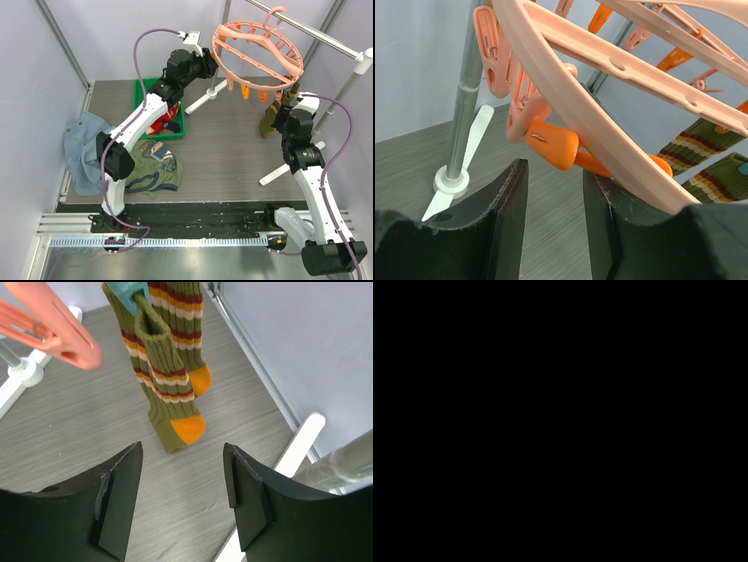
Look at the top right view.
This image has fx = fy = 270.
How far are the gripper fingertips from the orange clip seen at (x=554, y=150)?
1.6 inches
